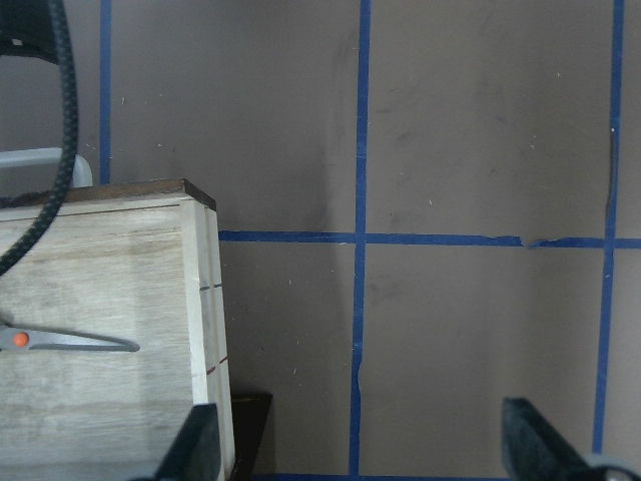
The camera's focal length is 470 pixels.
left or right for the scissors near [14, 338]
1. right 2. left
2
What's the along-axis gap between the gripper tips and the scissors near [14, 338]?
1. 7 inches 2. 4 inches
1
